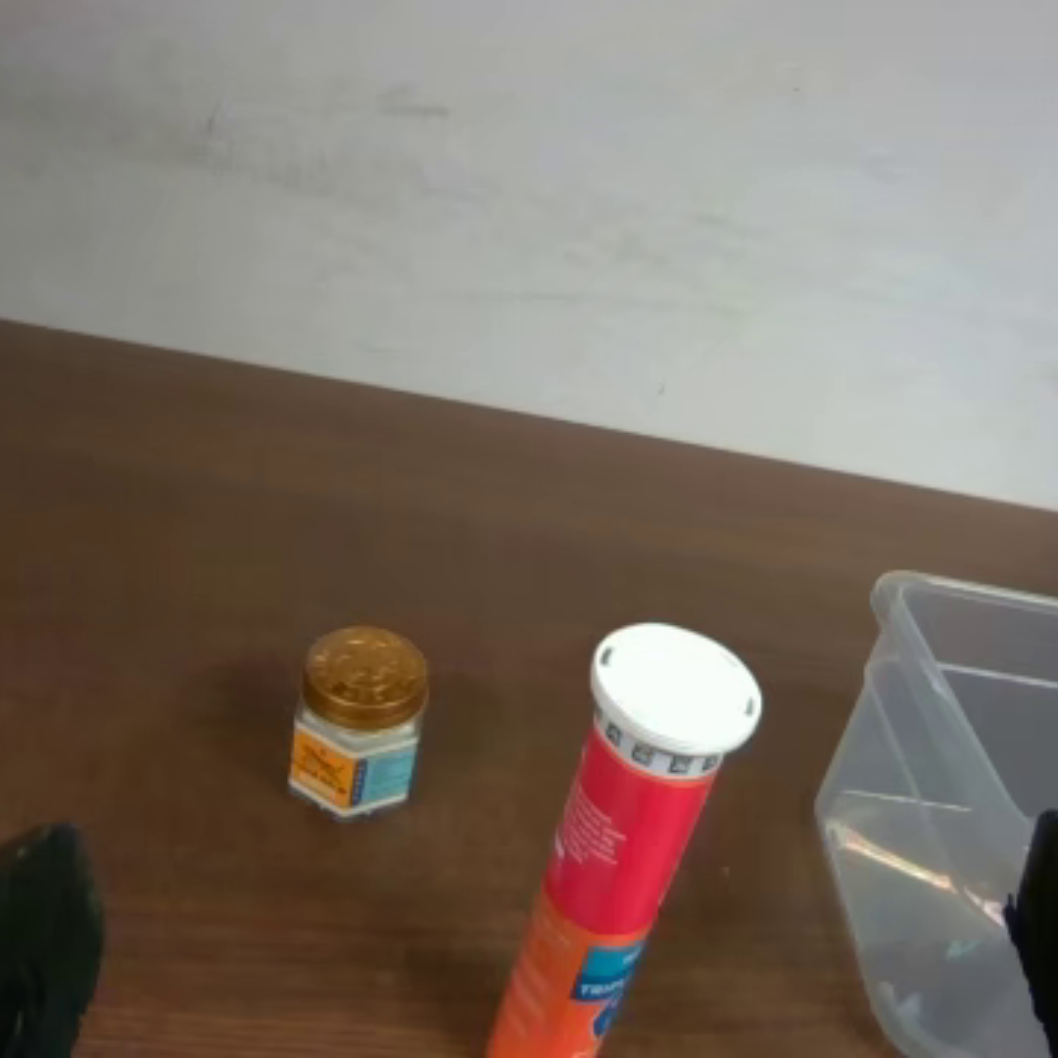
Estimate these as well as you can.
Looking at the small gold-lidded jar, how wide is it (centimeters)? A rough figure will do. 4 cm.
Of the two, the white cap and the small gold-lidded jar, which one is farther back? The small gold-lidded jar.
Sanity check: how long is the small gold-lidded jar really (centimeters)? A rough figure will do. 6 cm.
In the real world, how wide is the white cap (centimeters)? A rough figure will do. 3 cm.
